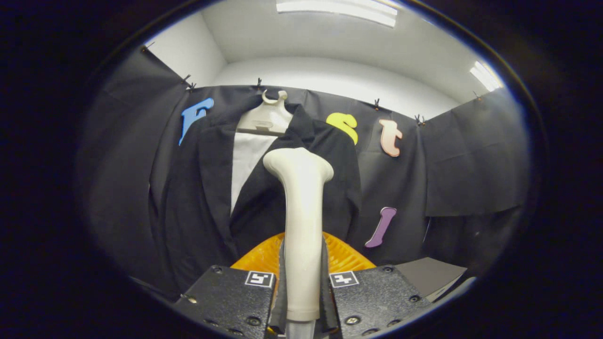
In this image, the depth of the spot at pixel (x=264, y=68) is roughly 105.1 centimetres.
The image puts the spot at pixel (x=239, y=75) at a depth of 106.5 centimetres.
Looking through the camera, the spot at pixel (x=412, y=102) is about 88.5 centimetres away.
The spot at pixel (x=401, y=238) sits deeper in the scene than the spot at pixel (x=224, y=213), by 51.6 centimetres.
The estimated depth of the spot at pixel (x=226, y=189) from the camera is 22.6 centimetres.
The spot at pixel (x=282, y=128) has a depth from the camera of 28.7 centimetres.
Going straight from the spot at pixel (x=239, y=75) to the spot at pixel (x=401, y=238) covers 203.9 centimetres.
